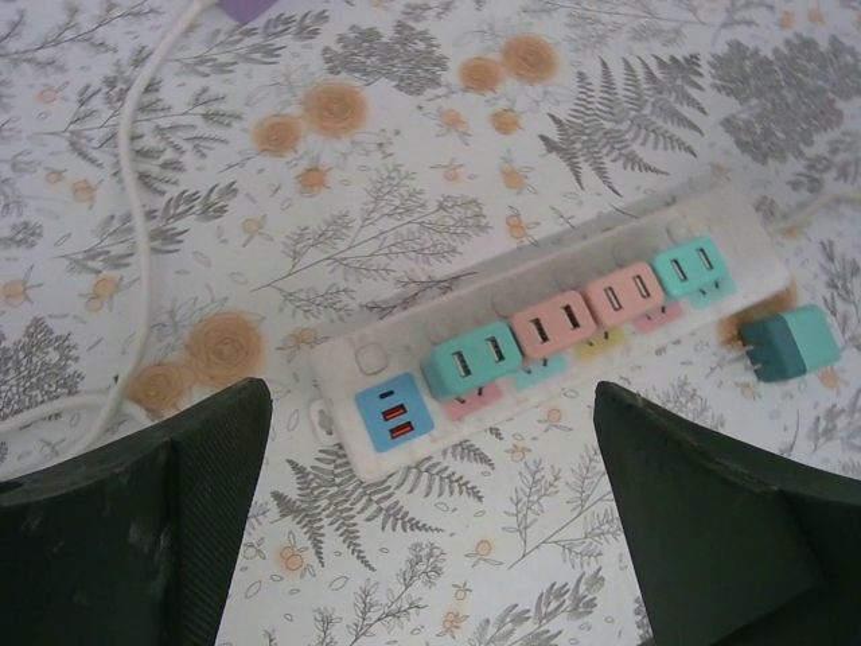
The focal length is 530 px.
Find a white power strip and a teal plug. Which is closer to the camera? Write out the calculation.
White power strip: at (354, 362), depth ~ 28.5 cm
Teal plug: at (790, 343), depth ~ 32.9 cm
Depths: 28.5 < 32.9
Closer: white power strip
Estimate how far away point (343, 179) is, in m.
0.34
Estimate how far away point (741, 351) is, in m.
0.35
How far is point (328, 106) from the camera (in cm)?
34.9
